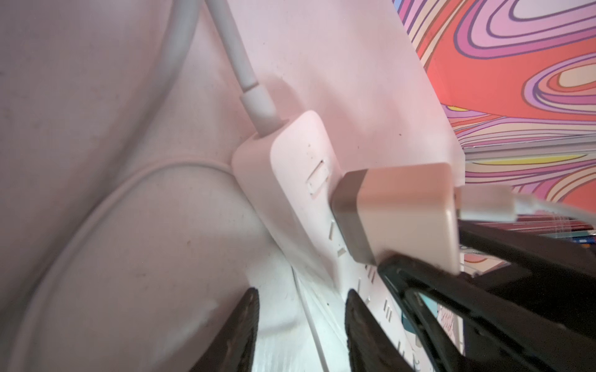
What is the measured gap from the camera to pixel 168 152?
0.244 ft

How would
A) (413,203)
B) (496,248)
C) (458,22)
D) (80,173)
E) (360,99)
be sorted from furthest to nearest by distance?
1. (458,22)
2. (360,99)
3. (496,248)
4. (413,203)
5. (80,173)

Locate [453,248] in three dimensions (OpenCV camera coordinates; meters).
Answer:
(0.064, 0.025, 0.086)

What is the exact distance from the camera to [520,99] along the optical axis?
0.406 meters

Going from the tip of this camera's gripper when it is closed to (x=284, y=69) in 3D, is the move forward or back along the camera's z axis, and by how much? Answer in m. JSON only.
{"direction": "forward", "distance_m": 0.018}

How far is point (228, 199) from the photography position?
0.090 metres

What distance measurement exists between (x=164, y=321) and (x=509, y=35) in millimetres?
473

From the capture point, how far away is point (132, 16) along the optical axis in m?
0.068

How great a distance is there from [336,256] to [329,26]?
142 millimetres

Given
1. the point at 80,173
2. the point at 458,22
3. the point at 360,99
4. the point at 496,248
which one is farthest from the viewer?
the point at 458,22

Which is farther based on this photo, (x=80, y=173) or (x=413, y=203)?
(x=413, y=203)

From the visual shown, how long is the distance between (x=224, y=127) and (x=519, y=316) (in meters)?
0.137

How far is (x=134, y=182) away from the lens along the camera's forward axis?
6.7 centimetres

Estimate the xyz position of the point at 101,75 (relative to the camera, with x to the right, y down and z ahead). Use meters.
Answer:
(-0.059, -0.030, 0.062)

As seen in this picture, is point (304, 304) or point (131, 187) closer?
point (131, 187)

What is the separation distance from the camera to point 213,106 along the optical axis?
0.282ft

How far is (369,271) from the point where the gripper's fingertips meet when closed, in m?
0.055

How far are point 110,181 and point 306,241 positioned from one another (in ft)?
0.239

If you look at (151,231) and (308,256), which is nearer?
(151,231)

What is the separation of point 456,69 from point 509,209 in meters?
0.395

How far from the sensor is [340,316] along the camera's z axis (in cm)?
11.6

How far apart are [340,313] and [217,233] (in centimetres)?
7.9

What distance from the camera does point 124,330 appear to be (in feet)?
0.214

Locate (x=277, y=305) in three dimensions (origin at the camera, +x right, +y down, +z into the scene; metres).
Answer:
(-0.012, 0.060, 0.108)

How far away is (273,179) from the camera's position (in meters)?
0.081

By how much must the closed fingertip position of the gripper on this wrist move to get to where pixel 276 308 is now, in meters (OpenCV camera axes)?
(-0.012, 0.011, 0.013)

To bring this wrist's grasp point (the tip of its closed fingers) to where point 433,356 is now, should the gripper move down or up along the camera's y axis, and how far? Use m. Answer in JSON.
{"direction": "down", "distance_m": 0.033}
